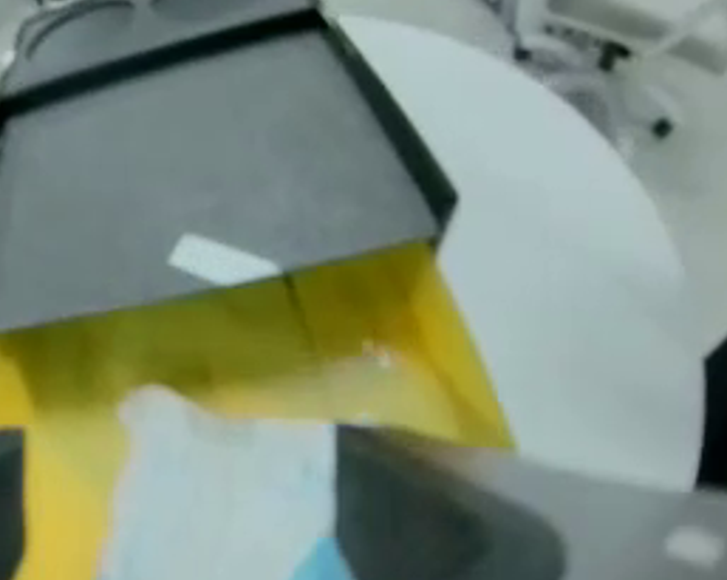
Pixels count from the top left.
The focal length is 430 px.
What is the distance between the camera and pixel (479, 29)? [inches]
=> 57.8
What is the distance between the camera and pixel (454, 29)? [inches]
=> 57.3
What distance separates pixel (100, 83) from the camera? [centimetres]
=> 18.0
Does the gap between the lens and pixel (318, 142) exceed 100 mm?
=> yes
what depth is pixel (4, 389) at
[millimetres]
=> 135
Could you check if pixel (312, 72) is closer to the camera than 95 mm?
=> no
